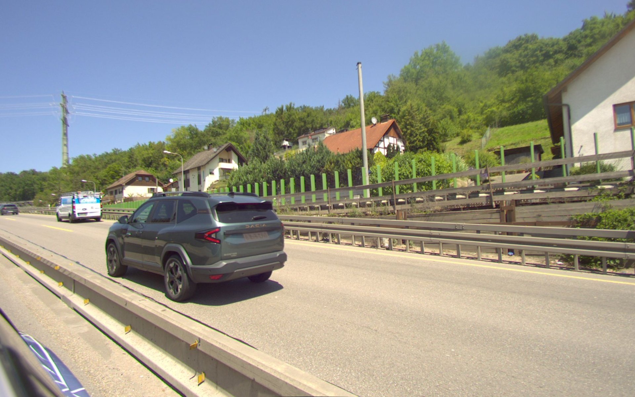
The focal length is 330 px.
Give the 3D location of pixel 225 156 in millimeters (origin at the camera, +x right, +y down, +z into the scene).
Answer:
(-18448, -8451, 69628)

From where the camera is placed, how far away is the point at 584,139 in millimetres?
17470

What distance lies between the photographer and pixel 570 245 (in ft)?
23.7

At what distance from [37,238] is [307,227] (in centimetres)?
1738

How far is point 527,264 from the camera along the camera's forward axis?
7778 mm

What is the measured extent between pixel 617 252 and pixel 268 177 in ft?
75.7

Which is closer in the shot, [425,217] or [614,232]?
[614,232]

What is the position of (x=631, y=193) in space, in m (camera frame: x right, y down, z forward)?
(7.16, -0.09, 7.41)

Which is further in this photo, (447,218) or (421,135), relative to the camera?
(421,135)

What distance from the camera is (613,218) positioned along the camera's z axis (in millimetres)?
7323

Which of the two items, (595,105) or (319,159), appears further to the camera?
(319,159)

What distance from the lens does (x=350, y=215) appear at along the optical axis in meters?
4.53

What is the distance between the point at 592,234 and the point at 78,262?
12.2m

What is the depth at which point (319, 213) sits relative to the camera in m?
4.04

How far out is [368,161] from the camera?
21835 millimetres

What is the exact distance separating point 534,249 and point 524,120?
157 ft

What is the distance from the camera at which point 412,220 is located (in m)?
10.5

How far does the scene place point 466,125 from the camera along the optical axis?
169 feet

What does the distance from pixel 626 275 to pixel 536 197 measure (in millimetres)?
2528

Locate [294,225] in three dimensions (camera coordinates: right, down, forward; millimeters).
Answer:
(-200, 302, 3697)

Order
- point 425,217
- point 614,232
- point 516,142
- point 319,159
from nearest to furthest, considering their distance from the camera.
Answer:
point 614,232 < point 425,217 < point 319,159 < point 516,142

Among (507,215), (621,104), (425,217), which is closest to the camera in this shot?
(507,215)

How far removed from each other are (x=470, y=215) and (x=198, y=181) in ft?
204
